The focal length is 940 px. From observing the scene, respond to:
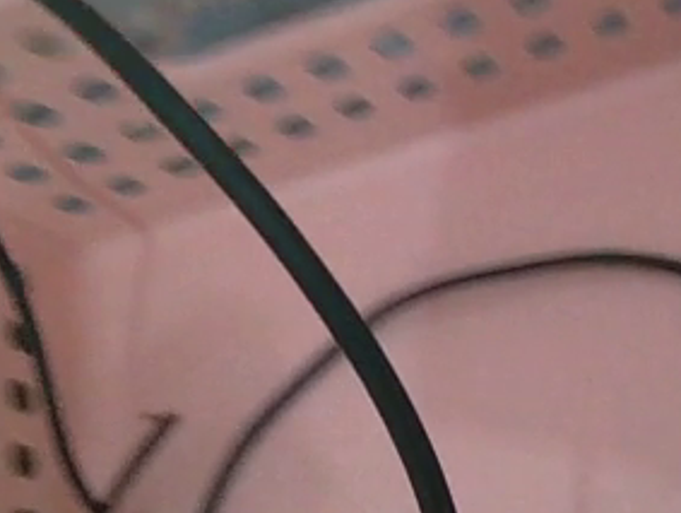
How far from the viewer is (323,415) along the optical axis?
0.21 m

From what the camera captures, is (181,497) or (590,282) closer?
(590,282)

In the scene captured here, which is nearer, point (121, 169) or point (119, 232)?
point (121, 169)

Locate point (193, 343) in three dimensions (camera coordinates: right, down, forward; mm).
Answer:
(-35, 21, 233)

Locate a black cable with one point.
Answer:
(347, 340)

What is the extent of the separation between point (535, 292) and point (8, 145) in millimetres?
118

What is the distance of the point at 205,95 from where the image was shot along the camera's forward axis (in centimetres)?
20.7

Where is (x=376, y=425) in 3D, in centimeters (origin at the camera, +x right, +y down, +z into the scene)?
(0.8, 3.7, 20.7)

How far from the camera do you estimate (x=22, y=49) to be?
0.19 metres

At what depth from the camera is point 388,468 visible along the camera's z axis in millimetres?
203

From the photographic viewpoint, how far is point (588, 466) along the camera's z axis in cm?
18.6

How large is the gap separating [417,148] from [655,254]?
0.208ft

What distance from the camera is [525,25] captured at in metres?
0.20

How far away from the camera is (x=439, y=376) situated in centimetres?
20.6

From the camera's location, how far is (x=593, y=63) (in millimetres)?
207

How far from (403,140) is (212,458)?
8.6 cm

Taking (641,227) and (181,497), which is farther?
(181,497)

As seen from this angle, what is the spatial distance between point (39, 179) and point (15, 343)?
0.04 m
